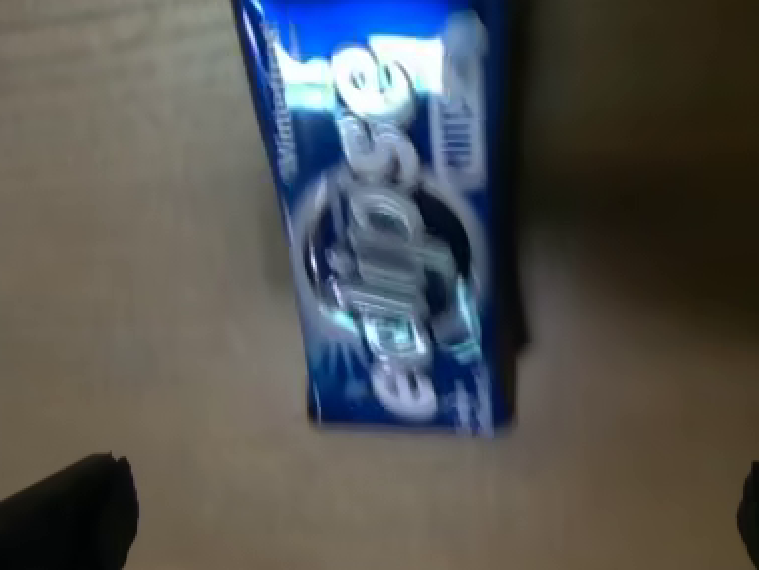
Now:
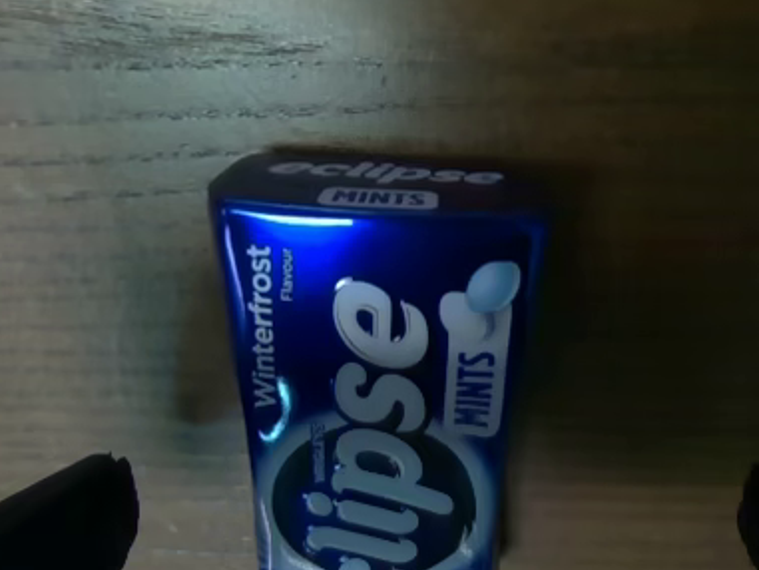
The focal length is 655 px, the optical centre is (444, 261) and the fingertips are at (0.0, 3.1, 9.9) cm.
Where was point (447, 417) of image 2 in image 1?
[437, 166]
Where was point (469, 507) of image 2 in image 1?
[466, 255]
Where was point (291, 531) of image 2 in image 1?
[323, 290]
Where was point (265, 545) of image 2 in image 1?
[304, 306]
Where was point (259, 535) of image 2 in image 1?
[298, 295]
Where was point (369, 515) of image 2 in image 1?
[383, 269]
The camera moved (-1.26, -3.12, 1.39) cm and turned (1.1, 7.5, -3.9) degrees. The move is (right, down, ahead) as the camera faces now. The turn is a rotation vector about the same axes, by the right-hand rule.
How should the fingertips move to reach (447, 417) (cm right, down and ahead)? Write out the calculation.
In image 1: (437, 166)
Lens distortion: small
Without the rotation = (437, 166) rotated by (-1.1, -7.5, 3.9) degrees = (357, 175)
Disparity in y = 175 - 417 = -242 px
Pixels from centre = 175 - 261 = -86 px
Depth = (focal length * move down - pixels from centre * move ahead) / disparity = (655 * (-3.12) - (-86) * 1.39) / (-242) = (-2043.6 - (-119.54)) / (-242) = -1924.06 / (-242) = 8.0 cm
Right of the camera = (x - centre x) * depth / focal length = (447 - 444) * 8.0 / 655 = 0.0 cm
Down from the camera = (y - centre y) * depth / focal length = (417 - 261) * 8.0 / 655 = 1.9 cm
Offset = (right, down, depth) - fingertips = (0.0, 1.9, 8.0) - (0.0, 3.1, 9.9) = (0.0, -1.2, -1.9) cm
If I closed now, would that point be between the fingertips? no
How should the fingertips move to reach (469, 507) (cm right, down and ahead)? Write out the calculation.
In image 1: (466, 255)
Lens distortion: small
Without the rotation = (466, 255) rotated by (-1.1, -7.5, 3.9) degrees = (380, 266)
Disparity in y = 266 - 507 = -241 px
Pixels from centre = 266 - 261 = 5 px
Depth = (focal length * move down - pixels from centre * move ahead) / disparity = (655 * (-3.12) - 5 * 1.39) / (-241) = (-2043.6 - 6.95) / (-241) = -2050.55 / (-241) = 8.5 cm
Right of the camera = (x - centre x) * depth / focal length = (469 - 444) * 8.5 / 655 = 0.3 cm
Down from the camera = (y - centre y) * depth / focal length = (507 - 261) * 8.5 / 655 = 3.2 cm
Offset = (right, down, depth) - fingertips = (0.3, 3.2, 8.5) - (0.0, 3.1, 9.9) = (0.3, 0.1, -1.4) cm
If I closed now, would that point be between the fingertips? yes
